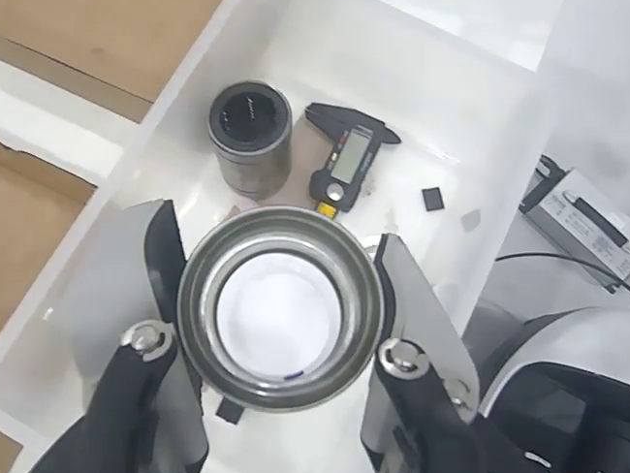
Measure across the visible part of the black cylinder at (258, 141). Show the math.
Physical size ≈ 4.5 cm
Edge pixels: (212, 141), (290, 141)
Size in the image = 290 − 212 = 78 px
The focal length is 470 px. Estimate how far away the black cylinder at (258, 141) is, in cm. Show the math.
Distance = focal length × physical size ÷ size in the image = 470 × 4.5 ÷ 78 = 27.1 cm
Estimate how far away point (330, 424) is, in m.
0.30
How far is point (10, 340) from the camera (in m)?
0.22
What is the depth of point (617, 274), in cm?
97.1
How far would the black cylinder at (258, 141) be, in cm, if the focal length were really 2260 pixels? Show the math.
Distance = focal length × physical size ÷ size in the image = 2260 × 4.5 ÷ 78 = 130.4 cm
